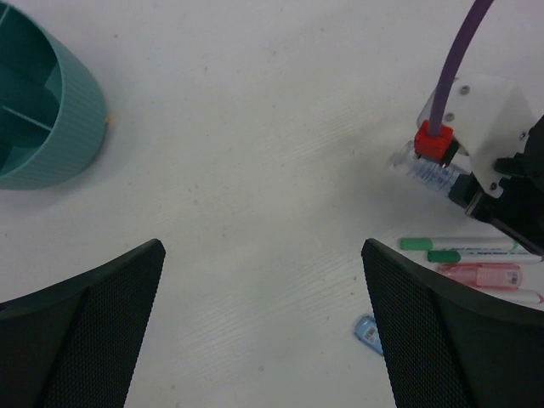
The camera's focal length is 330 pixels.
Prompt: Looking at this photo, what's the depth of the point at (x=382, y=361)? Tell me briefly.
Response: Approximately 347 mm.

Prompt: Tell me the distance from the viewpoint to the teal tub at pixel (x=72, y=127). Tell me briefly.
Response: 272 mm from the camera.

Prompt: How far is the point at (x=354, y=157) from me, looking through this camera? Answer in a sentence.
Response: I'd say 354 mm.

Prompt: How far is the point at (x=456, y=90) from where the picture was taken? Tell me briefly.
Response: Roughly 210 mm.

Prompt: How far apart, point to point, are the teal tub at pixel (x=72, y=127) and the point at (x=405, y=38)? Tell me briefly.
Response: ~344 mm

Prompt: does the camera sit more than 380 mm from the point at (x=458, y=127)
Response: No.

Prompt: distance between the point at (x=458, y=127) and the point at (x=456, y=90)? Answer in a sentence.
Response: It's about 25 mm.

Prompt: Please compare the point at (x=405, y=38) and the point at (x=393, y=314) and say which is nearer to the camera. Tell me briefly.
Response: The point at (x=393, y=314).

